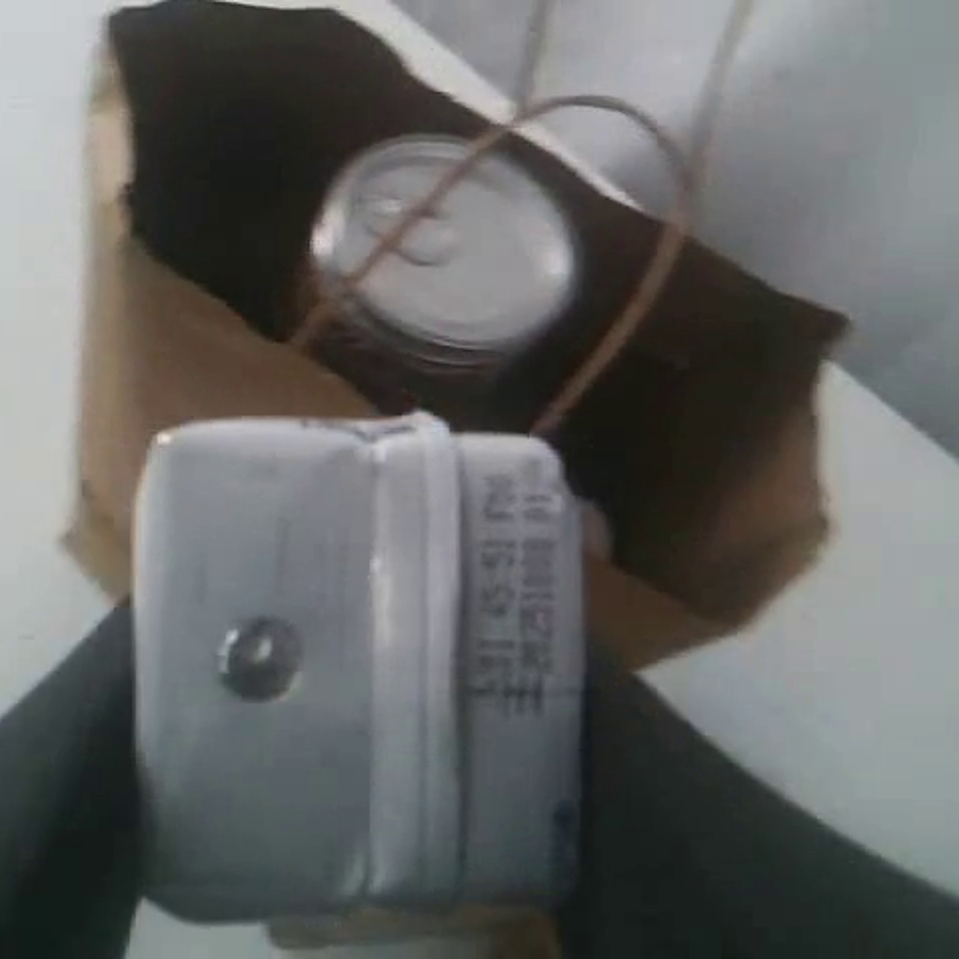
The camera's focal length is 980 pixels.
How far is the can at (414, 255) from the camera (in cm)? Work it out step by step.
Actual span ≈ 7.6 cm
Edges: (337, 178), (515, 356)
Span in the image = √((515 - 337)² + (356 - 178)²) = 252 px
Depth = focal length × actual span / span in the image = 980 × 7.6 / 252 = 29.6 cm
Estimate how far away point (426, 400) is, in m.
0.286
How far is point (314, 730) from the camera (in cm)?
9.2
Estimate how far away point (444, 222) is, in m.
0.289
